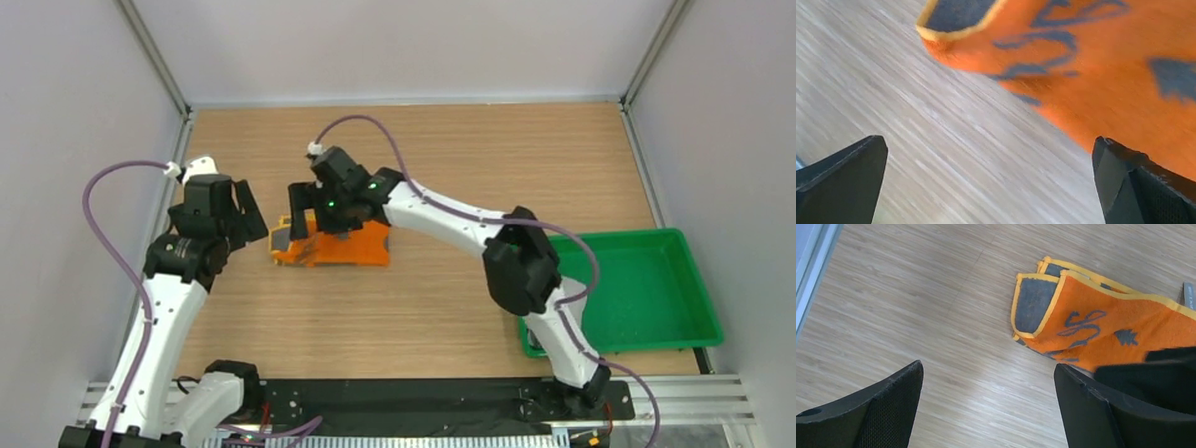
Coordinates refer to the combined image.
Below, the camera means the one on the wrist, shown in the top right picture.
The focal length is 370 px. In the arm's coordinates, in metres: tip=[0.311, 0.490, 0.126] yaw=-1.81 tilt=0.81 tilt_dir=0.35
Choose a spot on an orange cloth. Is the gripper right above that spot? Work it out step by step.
Orange cloth: at (1145, 45)
Going straight down, the gripper lands at: (1063, 103)
Offset right in the picture: about 0.043 m
Offset up in the picture: about 0.036 m
Picture right, in the arm's axes = (cos(yaw), sin(yaw)) = (cos(-1.81), sin(-1.81)) = (-0.237, -0.972)
Picture up, in the arm's axes = (-sin(yaw), cos(yaw)) = (0.972, -0.237)
Move = offset right * picture right + offset up * picture up = 0.043 * (-0.237, -0.972) + 0.036 * (0.972, -0.237) = (0.025, -0.050) m
New position = tip + move = (0.311, 0.490) + (0.025, -0.050) = (0.336, 0.440) m
Length of the move = sqrt(0.025^2 + (-0.050)^2) = 0.056 m
Lined up (within 0.02 m)? 0.056 >= 0.02, so no
